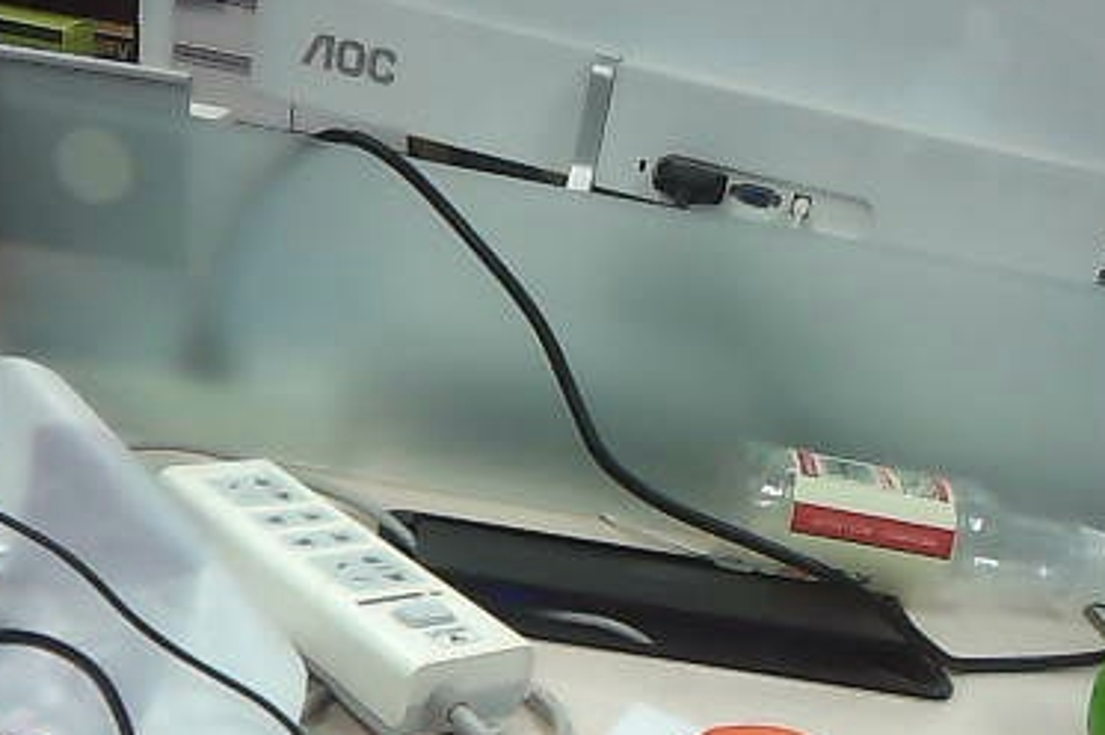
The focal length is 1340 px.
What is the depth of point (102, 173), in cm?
63.8
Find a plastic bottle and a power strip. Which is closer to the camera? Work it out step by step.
Plastic bottle: pixel (922, 531), depth ≈ 65.3 cm
Power strip: pixel (389, 635), depth ≈ 47.0 cm
Depths: 47.0 < 65.3
Closer to the camera: power strip
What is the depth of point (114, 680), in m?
0.423
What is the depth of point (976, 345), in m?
0.692
